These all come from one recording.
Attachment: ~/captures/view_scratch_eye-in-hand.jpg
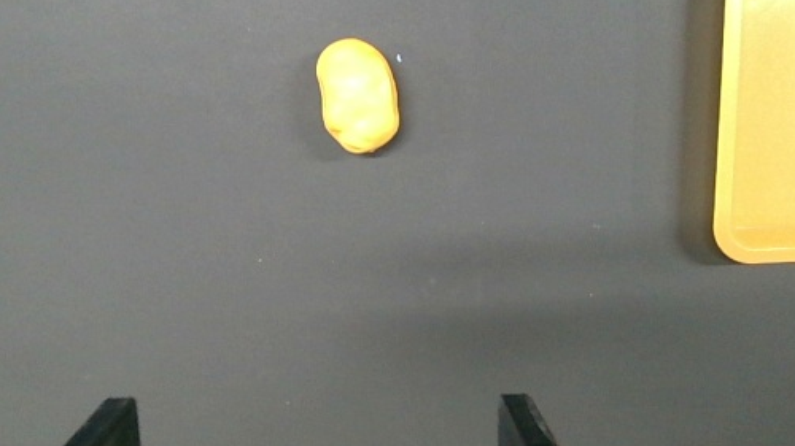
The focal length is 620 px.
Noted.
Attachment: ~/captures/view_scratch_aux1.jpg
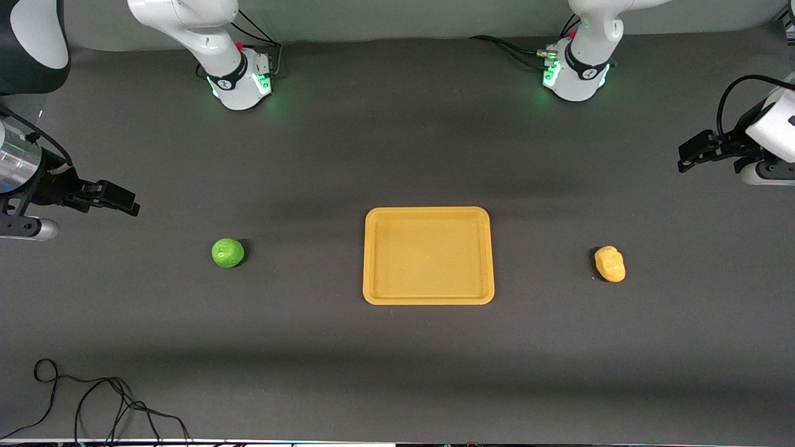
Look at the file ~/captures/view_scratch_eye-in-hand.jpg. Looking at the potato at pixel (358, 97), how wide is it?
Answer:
6.4 cm
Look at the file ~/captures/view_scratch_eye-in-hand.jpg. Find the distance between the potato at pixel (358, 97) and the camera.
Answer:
49.9 cm
